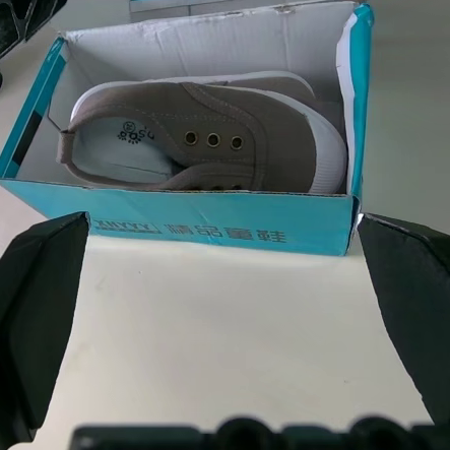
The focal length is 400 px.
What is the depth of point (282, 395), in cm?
22.6
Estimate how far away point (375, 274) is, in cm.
9.6
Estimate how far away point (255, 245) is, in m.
0.260
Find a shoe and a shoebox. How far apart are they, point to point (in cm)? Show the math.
Shoe: at (250, 132), depth: about 22.6 cm
Shoebox: at (303, 22), depth: about 24.4 cm
Difference across the image: about 7.9 cm
Depth difference = 24.4 - 22.6 = 1.8 cm
Distance = sqrt(difference across the image^2 + depth difference^2) = sqrt(7.9^2 + 1.8^2) = 8.1 cm
